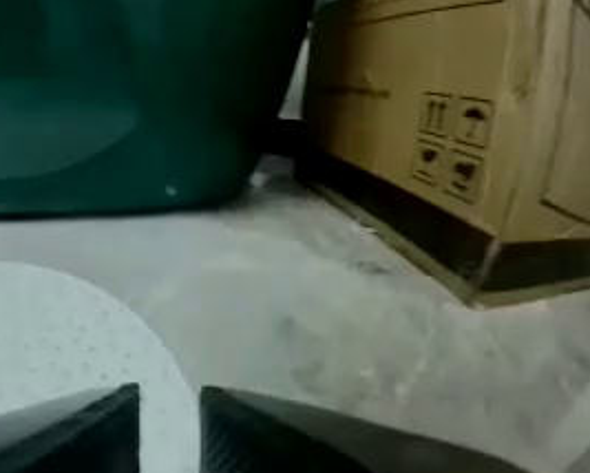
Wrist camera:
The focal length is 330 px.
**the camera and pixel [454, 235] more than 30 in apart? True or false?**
false

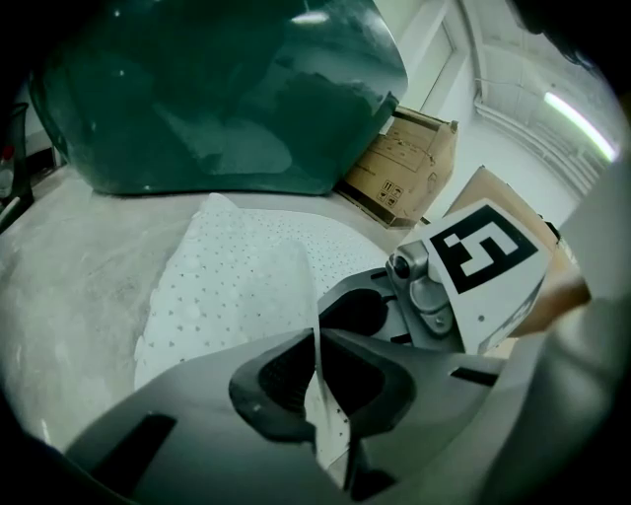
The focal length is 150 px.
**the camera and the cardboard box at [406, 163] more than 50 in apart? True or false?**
false

